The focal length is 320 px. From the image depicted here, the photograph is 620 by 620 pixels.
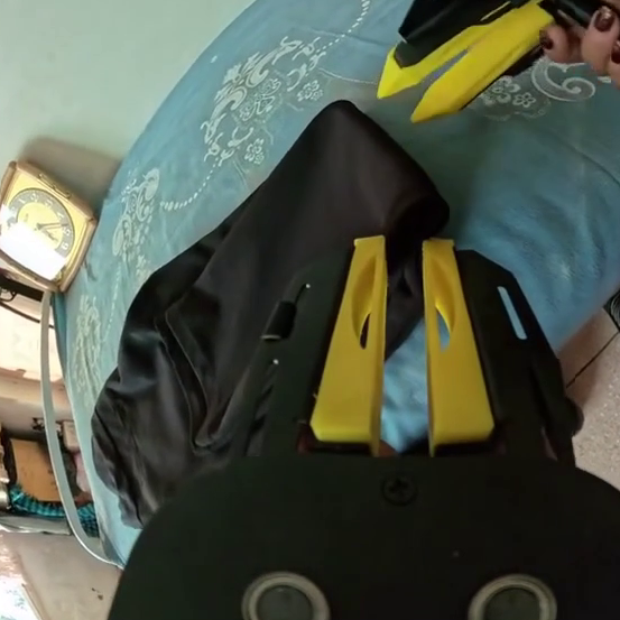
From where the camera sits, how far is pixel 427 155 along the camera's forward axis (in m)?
0.31

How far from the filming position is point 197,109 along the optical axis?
0.70 metres

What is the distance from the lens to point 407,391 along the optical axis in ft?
1.01

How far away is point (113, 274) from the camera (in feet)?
2.83

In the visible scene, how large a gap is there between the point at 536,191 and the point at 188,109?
2.841 feet

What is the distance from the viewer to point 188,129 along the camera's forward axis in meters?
0.71

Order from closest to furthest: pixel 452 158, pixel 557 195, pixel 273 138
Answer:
pixel 557 195 → pixel 452 158 → pixel 273 138

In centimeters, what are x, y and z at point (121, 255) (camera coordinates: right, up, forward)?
(-54.6, 13.0, 83.9)

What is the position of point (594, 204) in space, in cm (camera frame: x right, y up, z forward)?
(25.9, 9.1, 20.0)

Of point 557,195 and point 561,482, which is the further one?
point 557,195

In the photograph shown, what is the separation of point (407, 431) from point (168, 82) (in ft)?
3.92

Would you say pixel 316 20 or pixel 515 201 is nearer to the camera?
pixel 515 201

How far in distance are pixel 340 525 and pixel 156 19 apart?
1.20 metres

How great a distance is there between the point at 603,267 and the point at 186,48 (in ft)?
3.99

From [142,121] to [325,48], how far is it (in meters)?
0.82

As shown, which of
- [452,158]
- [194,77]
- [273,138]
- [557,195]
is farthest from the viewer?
[194,77]

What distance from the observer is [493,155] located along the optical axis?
263mm

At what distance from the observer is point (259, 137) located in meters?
0.52

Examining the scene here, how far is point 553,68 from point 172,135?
88.8 cm

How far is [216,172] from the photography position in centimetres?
58.1

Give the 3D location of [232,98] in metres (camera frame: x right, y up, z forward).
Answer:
(-0.201, 0.455, 0.611)

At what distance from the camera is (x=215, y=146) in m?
0.61
